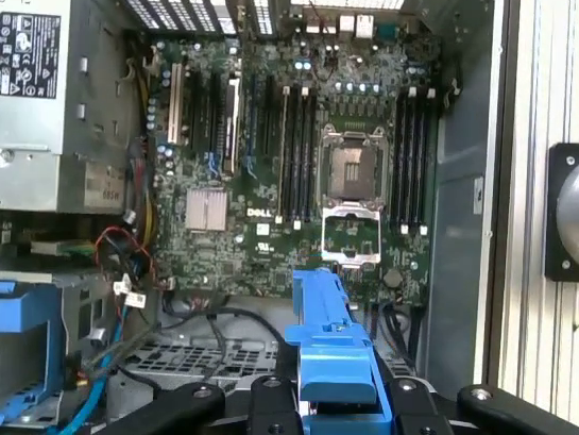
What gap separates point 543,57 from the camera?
1.569 feet

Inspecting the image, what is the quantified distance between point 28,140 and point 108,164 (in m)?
0.084

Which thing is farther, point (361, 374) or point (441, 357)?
point (441, 357)

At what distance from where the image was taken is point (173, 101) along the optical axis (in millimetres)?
452

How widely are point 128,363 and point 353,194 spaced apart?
290 millimetres

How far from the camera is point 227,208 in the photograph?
1.515ft

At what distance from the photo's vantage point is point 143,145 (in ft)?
1.431

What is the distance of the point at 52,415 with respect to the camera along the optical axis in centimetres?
34.5

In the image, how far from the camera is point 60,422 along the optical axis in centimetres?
32.8

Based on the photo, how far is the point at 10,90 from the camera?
0.321 metres

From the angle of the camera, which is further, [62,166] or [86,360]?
[86,360]

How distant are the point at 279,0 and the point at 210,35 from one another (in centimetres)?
10.7

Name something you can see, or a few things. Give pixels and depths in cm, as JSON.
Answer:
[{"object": "motherboard", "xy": [304, 180], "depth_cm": 46.1}]

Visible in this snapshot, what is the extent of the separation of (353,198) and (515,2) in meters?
0.227

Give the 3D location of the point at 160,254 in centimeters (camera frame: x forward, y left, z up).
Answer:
(46.2, 14.3, -4.1)

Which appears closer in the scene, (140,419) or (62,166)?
(140,419)

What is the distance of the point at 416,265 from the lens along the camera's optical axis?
45.9 cm

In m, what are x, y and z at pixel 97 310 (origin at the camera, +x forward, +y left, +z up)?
(0.389, 0.180, -0.087)
